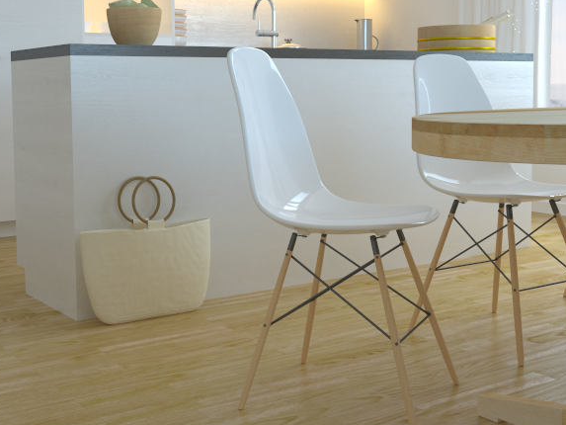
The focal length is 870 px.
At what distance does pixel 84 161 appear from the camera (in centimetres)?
296

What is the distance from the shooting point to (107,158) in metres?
3.01

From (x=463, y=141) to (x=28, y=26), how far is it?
11.7 ft

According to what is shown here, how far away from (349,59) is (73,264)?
1.42 metres

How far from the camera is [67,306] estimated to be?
3072mm

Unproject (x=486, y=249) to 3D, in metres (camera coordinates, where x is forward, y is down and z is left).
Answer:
(4.22, 0.17, -0.96)

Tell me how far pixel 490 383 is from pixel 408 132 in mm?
1659

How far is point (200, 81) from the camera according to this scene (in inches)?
126

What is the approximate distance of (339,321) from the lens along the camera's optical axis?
3.01 metres

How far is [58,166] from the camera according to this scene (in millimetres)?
3041

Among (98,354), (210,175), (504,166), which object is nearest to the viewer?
(98,354)

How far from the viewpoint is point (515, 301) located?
2.58 metres

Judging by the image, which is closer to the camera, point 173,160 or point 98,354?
point 98,354

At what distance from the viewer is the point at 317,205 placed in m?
2.39

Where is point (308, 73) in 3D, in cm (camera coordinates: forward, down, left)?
(349, -56, -10)

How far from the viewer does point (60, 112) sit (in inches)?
118

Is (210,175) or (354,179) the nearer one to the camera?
(210,175)

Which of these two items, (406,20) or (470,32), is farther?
(406,20)

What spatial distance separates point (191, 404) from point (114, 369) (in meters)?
0.37

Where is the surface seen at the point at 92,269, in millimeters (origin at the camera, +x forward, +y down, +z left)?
(2896, 188, 634)

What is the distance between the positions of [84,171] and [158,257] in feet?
1.28

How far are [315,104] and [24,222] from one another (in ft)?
4.09

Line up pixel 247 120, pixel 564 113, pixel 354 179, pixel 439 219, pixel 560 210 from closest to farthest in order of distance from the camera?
pixel 564 113, pixel 247 120, pixel 354 179, pixel 439 219, pixel 560 210
